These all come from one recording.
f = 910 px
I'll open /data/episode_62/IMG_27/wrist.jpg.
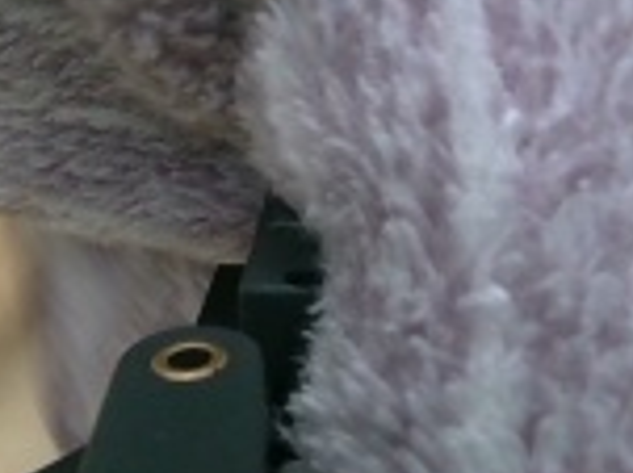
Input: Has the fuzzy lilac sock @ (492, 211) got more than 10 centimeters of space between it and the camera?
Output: No.
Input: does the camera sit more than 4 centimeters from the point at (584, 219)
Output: Yes.
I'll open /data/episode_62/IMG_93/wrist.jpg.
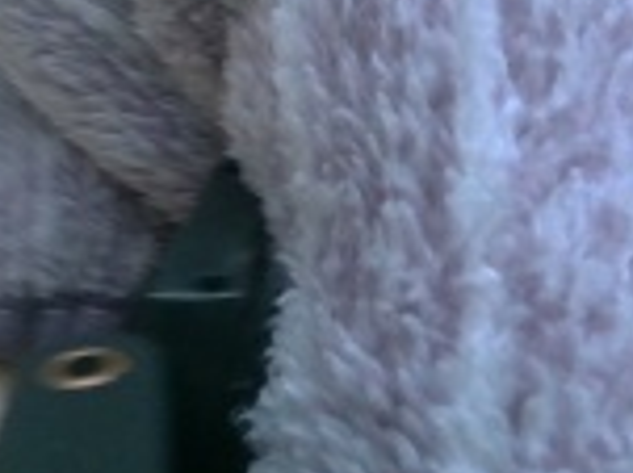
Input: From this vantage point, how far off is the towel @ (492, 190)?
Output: 6.5 centimeters.
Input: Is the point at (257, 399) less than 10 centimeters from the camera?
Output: Yes.
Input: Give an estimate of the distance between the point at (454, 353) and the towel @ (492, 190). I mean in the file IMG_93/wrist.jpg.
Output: 1.2 centimeters.
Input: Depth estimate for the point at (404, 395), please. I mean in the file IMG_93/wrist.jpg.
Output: 6.5 centimeters.
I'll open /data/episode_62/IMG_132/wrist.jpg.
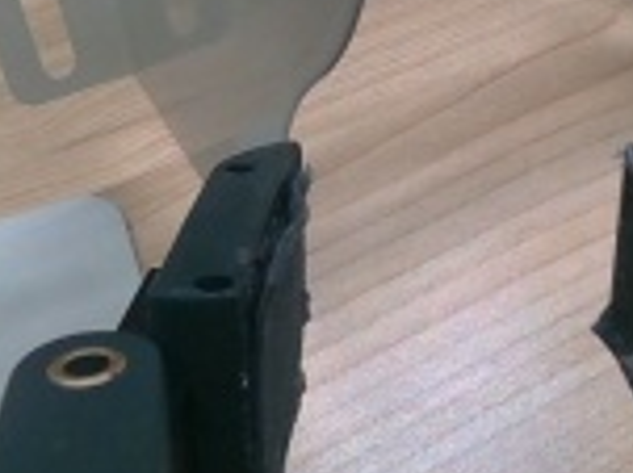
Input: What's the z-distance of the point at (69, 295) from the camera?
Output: 17.7 centimeters.
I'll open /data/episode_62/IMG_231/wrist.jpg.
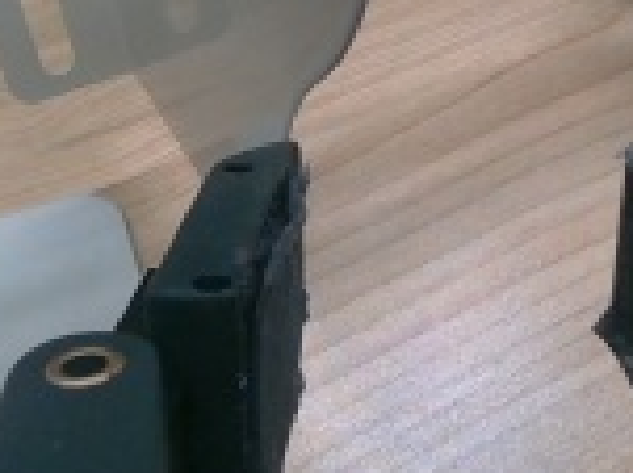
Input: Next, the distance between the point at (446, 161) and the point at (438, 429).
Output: 6.3 centimeters.
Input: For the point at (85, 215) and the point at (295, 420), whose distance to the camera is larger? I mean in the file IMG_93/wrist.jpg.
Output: The point at (85, 215).
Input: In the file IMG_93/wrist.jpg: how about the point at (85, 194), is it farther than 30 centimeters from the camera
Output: No.
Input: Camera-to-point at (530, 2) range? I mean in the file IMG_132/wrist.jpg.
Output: 23.0 centimeters.
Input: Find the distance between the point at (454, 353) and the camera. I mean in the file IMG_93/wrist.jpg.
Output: 6.4 centimeters.
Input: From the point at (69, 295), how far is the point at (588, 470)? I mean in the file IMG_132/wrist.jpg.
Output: 9.9 centimeters.
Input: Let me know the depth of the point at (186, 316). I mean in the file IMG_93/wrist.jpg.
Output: 7.5 centimeters.
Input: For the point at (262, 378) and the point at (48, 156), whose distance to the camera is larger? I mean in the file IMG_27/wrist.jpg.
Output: The point at (48, 156).
